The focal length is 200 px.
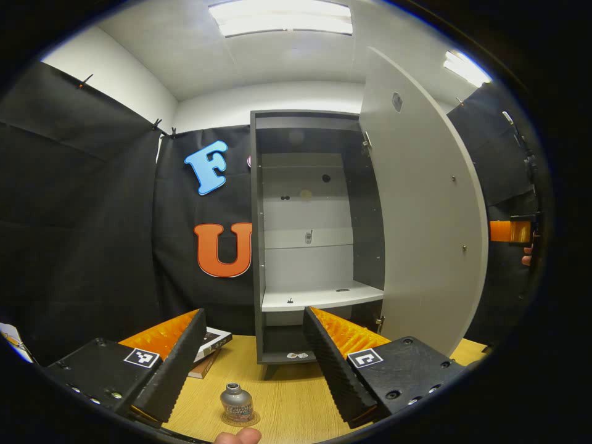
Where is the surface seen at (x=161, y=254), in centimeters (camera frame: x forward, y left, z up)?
(80.0, 65.5, -18.5)

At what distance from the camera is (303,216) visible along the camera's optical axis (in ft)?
2.42

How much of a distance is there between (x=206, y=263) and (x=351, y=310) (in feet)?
2.22

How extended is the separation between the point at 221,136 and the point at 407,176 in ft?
3.52

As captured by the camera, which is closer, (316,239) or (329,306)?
(329,306)

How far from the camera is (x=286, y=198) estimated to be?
0.75m

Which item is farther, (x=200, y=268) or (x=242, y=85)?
(x=242, y=85)

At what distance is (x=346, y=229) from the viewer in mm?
748

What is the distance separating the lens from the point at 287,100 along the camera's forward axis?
1616 millimetres

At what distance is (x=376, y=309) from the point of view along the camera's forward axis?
1.616 ft

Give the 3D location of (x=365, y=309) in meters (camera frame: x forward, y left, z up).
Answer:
(0.559, -0.240, -0.314)

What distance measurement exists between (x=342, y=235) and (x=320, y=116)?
1.587 feet

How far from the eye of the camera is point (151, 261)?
0.76m

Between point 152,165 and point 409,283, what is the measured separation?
4.091 feet

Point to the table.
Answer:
(293, 401)

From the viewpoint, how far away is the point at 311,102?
1.61 metres

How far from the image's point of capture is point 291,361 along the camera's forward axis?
0.41 meters

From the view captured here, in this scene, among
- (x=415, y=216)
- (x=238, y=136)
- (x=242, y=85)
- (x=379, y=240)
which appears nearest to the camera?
(x=415, y=216)
